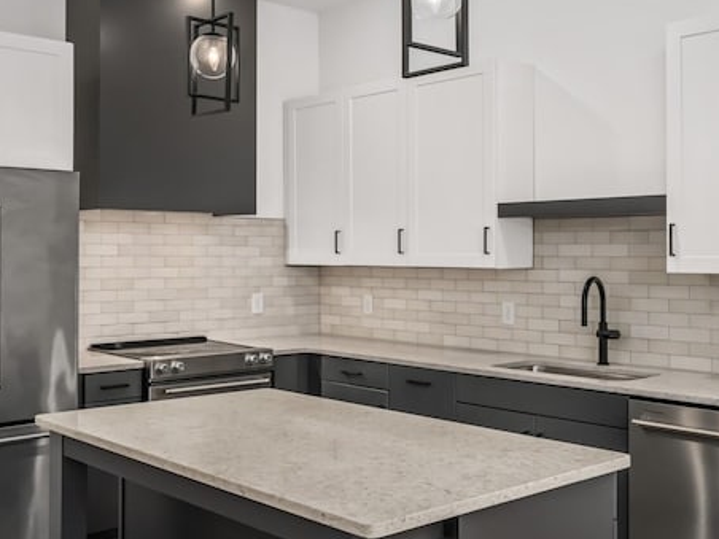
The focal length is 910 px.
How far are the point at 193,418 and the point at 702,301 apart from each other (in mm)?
2386

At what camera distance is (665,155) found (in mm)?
4001

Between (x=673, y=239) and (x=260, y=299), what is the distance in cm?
268

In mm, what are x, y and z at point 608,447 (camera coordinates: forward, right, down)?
(3718, 1003, 719)

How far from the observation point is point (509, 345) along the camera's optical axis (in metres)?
4.82

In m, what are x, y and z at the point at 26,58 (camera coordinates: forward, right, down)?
(4.08, -1.51, -0.96)

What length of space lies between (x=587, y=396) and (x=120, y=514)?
1.92 meters

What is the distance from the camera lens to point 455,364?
4315 millimetres

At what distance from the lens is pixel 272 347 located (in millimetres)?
4956

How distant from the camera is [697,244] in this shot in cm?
364

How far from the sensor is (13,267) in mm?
3846

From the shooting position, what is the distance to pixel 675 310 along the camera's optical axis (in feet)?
13.6

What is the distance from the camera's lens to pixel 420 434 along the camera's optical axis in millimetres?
2584

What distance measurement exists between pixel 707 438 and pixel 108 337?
3.03 meters

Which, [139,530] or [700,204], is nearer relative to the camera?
[139,530]

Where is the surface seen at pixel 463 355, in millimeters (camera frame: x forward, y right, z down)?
(4720, 535, 442)

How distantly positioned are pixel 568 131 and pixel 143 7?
2207mm

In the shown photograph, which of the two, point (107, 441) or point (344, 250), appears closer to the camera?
point (107, 441)

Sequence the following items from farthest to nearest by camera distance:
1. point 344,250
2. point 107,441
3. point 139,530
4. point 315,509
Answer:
point 344,250, point 139,530, point 107,441, point 315,509

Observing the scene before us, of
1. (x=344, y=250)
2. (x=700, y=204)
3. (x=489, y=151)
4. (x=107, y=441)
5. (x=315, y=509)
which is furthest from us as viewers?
(x=344, y=250)

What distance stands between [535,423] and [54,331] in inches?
83.9

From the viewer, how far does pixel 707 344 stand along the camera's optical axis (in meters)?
4.03
